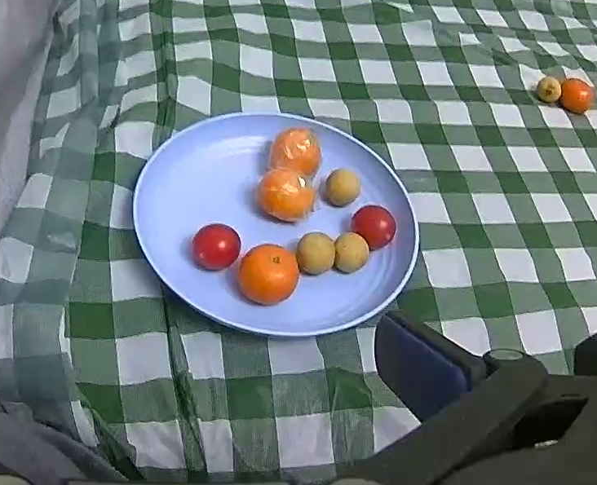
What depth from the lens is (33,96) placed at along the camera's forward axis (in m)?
0.459

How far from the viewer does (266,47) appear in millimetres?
558

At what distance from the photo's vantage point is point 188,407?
0.342 metres

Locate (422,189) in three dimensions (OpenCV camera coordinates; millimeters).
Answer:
(101, -41, 484)

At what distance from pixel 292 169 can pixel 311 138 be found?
0.030 metres

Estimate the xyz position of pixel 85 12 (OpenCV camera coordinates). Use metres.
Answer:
(-0.196, -0.215, 0.515)

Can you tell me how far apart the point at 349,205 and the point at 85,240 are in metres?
0.195

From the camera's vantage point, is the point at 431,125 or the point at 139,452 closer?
the point at 139,452

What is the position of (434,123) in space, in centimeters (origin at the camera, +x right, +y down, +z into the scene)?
(12.6, -10.5, 54.0)

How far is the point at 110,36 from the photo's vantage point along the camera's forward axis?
0.531 metres

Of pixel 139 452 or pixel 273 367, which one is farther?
pixel 273 367

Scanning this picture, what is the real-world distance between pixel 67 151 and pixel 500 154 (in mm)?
370

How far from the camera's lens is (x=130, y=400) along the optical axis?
338 mm

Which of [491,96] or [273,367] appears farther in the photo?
[491,96]

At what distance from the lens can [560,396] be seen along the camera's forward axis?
9.1 cm

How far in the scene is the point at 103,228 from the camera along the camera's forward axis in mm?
398

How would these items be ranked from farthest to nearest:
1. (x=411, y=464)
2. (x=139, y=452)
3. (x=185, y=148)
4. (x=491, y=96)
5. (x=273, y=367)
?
1. (x=491, y=96)
2. (x=185, y=148)
3. (x=273, y=367)
4. (x=139, y=452)
5. (x=411, y=464)

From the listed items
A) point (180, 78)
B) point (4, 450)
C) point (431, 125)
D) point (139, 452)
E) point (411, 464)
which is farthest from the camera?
point (431, 125)

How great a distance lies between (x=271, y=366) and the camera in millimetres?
368

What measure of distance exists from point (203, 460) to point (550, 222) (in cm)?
33.5

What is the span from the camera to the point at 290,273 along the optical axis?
383mm

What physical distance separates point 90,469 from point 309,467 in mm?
124

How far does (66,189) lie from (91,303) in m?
0.080
